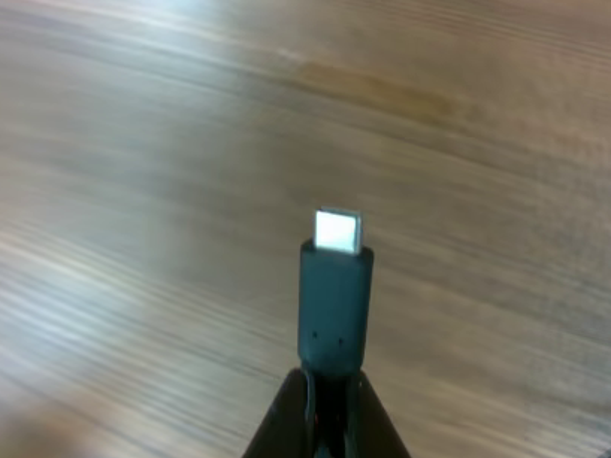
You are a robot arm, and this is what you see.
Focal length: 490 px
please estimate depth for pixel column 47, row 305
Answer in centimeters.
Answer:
About 30.4 cm.
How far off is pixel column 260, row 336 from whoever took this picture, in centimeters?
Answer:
About 27.1 cm.
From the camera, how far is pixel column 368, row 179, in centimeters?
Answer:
About 24.1 cm.
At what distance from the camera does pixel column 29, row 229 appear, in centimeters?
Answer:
About 29.7 cm.
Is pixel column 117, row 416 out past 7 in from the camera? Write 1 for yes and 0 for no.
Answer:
1
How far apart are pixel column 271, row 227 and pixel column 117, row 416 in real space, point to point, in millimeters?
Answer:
About 158 mm.
